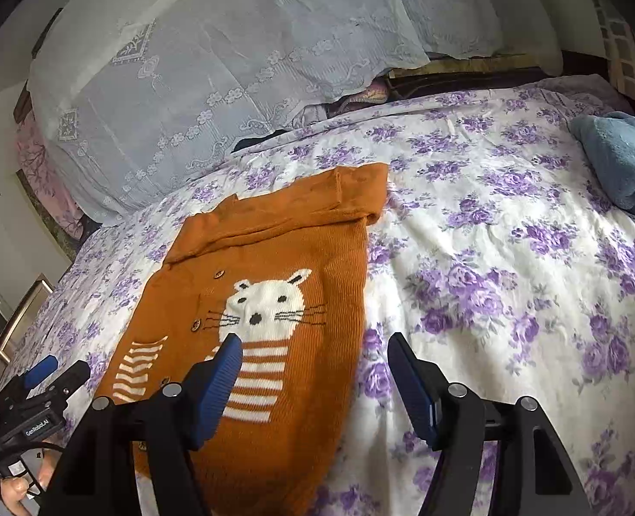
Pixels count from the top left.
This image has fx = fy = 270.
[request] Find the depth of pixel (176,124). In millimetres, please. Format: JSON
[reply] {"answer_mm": 653}
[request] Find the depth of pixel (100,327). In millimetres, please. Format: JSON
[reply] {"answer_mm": 281}
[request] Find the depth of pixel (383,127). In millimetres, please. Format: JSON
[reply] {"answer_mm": 403}
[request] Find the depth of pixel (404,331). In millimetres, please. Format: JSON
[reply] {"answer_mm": 148}
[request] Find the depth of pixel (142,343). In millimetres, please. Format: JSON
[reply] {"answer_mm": 228}
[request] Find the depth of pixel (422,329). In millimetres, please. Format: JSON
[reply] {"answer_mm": 143}
